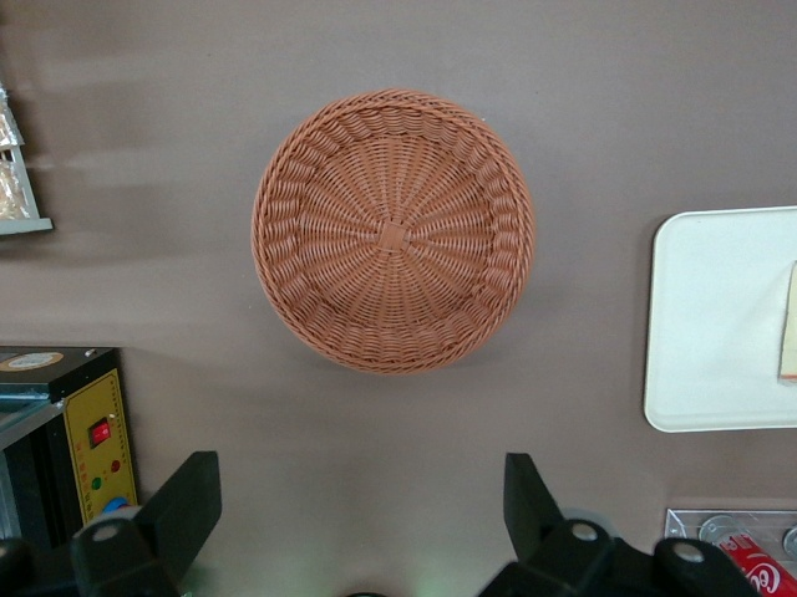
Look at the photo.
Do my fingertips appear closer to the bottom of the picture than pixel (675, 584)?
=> No.
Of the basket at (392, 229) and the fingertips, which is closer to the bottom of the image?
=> The fingertips.
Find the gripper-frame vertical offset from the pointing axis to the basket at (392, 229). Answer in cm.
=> 7.3 cm up.
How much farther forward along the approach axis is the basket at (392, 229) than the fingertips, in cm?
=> About 39.4 cm.
